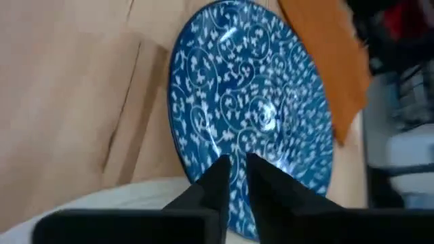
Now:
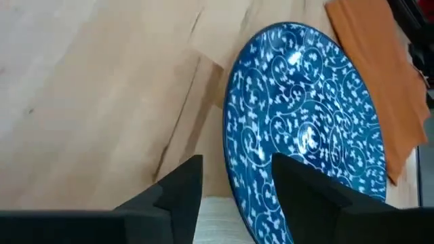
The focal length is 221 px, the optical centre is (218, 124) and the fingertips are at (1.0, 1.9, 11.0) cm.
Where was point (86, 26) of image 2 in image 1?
out of view
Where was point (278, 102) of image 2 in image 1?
[227, 79]
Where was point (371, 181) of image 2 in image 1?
[321, 145]
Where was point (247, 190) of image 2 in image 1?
[200, 166]
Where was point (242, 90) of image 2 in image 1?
[187, 70]
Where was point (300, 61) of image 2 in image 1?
[246, 38]
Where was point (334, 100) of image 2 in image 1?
[283, 73]
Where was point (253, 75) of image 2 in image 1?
[198, 54]
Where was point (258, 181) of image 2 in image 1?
[212, 157]
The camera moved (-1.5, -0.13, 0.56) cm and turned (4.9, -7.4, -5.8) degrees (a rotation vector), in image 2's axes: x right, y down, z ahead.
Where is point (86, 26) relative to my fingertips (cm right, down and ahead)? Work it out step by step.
Match in image 1: out of view, so can't triangulate
Depth by eye ~ 11.9 cm
Right of the camera ~ -7.2 cm
Down from the camera ~ -5.4 cm
Offset = (right, down, depth) - fingertips = (-7.2, -5.4, 11.9) - (1.0, 1.9, 11.0) = (-8.2, -7.3, 0.9) cm
Between the fingers? no
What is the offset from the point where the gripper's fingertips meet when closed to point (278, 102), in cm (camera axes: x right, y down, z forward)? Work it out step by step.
Match in image 1: (227, 79)
Lens distortion: small
Corrected for the turn = (227, 79) rotated by (-4.9, 7.4, 5.8) degrees = (259, 100)
Disparity in x = 259 - 278 = -19 px
Pixels from centre = 259 - 218 = 41 px
Depth = (focal length * move right - pixels from centre * move ahead) / disparity = (221 * (-1.5) - 41 * 0.56) / (-19) = (-331.5 - 22.96) / (-19) = -354.46 / (-19) = 18.7 cm
Right of the camera = (x - centre x) * depth / focal length = (278 - 218) * 18.7 / 221 = 5.1 cm
Down from the camera = (y - centre y) * depth / focal length = (102 - 124) * 18.7 / 221 = -1.9 cm
Offset = (right, down, depth) - fingertips = (5.1, -1.9, 18.7) - (1.0, 1.9, 11.0) = (4.1, -3.8, 7.7) cm
Between the fingers? no
